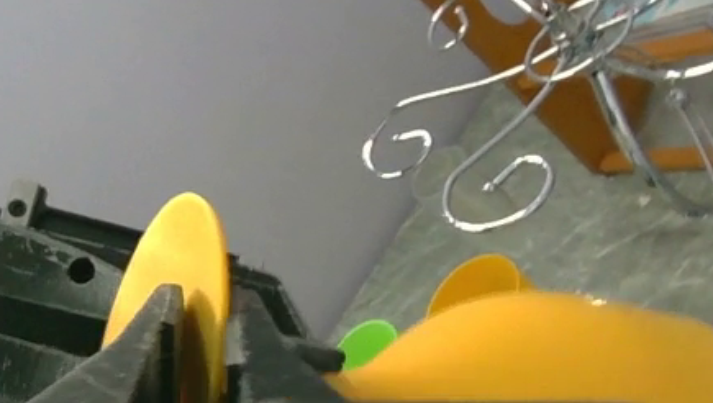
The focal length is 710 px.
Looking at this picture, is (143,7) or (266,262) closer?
(143,7)

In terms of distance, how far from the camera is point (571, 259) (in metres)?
0.744

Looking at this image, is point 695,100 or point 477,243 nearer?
point 695,100

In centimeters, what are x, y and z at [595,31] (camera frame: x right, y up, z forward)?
(11.4, 8.3, 37.2)

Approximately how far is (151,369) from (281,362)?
0.058 feet

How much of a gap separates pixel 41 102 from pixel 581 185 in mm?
593

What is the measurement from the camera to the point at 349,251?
972 millimetres

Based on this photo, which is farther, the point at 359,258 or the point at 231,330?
the point at 359,258

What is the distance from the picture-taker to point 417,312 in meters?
0.855

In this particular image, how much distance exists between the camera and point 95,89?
2.565ft

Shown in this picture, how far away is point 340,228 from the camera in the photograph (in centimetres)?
96.1

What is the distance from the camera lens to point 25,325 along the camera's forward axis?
0.193 metres

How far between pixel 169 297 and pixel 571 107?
0.664 metres

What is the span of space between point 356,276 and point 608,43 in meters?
0.645

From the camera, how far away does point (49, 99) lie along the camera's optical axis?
0.759 metres

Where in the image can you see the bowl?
(581, 375)

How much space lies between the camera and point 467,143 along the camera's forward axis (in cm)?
99.0

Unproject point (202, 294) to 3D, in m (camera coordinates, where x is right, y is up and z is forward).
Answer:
(-0.029, -0.018, 0.132)
